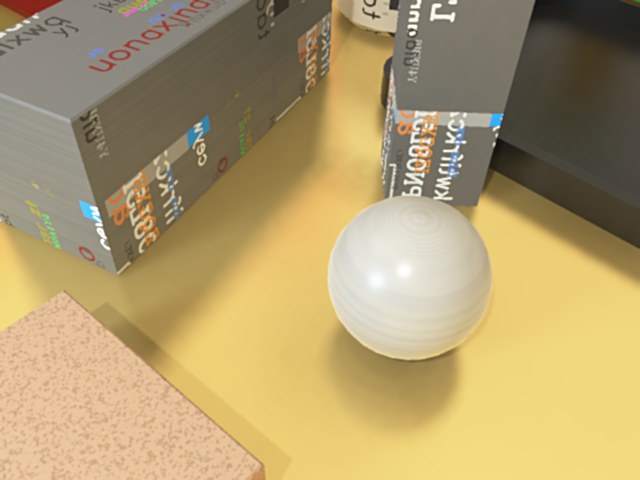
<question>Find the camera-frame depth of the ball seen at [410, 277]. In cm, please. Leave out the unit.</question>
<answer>19</answer>
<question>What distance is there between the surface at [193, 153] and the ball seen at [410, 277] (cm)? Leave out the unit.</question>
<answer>12</answer>
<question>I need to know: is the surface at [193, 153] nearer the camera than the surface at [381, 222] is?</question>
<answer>no</answer>
